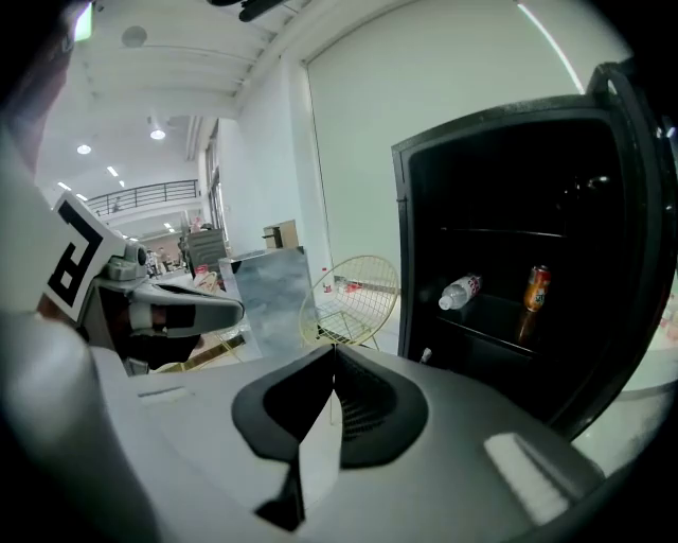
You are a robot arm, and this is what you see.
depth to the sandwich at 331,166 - Not visible.
distance camera to the grey panel at 265,293 - 36.2 inches.
the spot at pixel 267,138 to the spot at pixel 307,158 dist - 20.4 inches.
